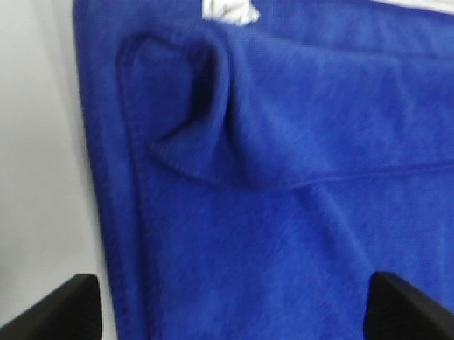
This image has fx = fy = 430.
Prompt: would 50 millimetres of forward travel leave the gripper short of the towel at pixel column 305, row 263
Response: Yes

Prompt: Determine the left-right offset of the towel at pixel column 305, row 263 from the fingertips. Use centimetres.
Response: Right: 3.7 centimetres

